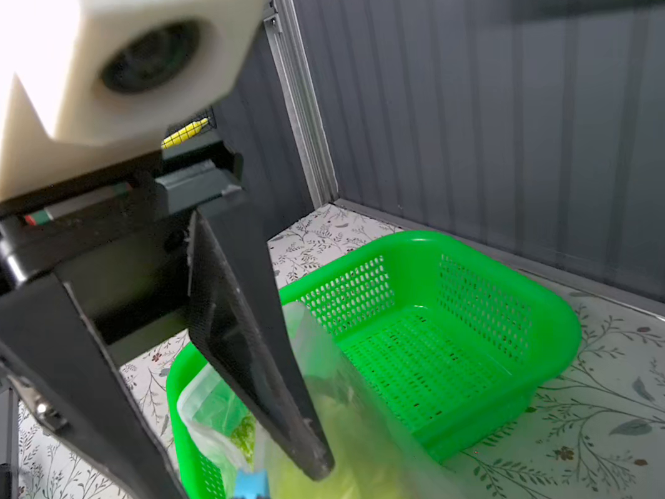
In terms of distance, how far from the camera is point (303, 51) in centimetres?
83.1

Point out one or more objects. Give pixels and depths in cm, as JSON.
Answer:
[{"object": "zipper", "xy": [250, 481], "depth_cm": 10.1}]

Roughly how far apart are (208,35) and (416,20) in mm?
623

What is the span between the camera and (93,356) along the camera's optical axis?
9.1 cm

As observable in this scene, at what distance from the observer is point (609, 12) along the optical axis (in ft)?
1.518

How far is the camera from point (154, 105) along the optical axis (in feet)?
0.228

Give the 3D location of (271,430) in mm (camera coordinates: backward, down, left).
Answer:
(-131, 55, 20)

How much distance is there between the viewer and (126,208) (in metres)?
0.112

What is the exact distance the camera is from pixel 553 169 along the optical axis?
576 millimetres

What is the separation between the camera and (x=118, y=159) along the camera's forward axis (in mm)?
118

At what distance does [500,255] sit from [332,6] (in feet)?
1.478

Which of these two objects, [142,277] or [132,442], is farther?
[142,277]

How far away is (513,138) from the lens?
596 mm

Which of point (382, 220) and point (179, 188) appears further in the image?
point (382, 220)

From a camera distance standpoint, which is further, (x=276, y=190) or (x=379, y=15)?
(x=276, y=190)

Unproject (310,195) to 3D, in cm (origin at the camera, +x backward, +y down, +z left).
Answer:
(-97.8, -11.2, 5.9)

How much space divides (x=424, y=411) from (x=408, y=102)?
0.440 metres

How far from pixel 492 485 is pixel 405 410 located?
4.04 inches
